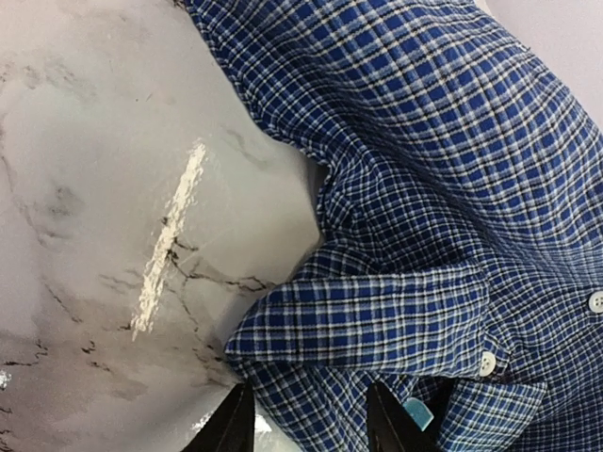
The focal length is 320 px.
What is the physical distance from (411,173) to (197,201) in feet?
0.246

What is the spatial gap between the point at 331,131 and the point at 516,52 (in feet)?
0.235

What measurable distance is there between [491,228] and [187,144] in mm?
108

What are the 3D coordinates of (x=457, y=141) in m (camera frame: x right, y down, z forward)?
(0.044, -0.027, 0.084)

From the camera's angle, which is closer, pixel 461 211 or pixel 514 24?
pixel 461 211

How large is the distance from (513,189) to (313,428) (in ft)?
0.346

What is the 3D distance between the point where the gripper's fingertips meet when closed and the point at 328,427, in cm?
2.0

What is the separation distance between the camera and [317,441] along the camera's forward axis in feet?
0.326

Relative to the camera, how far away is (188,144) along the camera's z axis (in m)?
0.098

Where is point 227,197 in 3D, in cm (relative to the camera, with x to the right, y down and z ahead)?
(-2.7, -1.2, 10.6)

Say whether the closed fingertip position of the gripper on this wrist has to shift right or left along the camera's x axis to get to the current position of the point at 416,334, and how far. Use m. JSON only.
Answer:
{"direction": "right", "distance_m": 0.036}

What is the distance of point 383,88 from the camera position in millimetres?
83

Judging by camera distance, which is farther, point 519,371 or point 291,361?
point 519,371

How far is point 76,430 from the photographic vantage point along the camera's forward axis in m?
0.068

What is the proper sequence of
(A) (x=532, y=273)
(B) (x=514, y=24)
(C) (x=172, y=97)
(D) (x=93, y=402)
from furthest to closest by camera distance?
(B) (x=514, y=24) > (A) (x=532, y=273) > (C) (x=172, y=97) > (D) (x=93, y=402)

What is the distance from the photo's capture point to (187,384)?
92mm

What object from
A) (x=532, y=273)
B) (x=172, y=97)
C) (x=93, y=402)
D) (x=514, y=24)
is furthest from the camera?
(x=514, y=24)

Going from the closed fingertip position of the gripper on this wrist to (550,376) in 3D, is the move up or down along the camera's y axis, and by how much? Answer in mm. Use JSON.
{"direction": "down", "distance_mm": 20}

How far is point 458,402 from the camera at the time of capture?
0.121m

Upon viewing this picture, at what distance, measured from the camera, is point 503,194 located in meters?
0.087

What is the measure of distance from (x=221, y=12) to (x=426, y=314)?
0.416 ft

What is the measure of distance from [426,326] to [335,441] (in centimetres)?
5.5

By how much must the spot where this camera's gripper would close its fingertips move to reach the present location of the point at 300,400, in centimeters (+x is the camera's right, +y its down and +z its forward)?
(-0.4, 0.5, 0.6)

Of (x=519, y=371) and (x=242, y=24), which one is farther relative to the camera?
(x=519, y=371)

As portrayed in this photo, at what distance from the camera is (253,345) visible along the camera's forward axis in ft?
0.299

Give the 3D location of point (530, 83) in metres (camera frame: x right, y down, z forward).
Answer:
(0.069, -0.046, 0.074)

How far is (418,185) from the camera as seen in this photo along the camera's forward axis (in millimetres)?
112
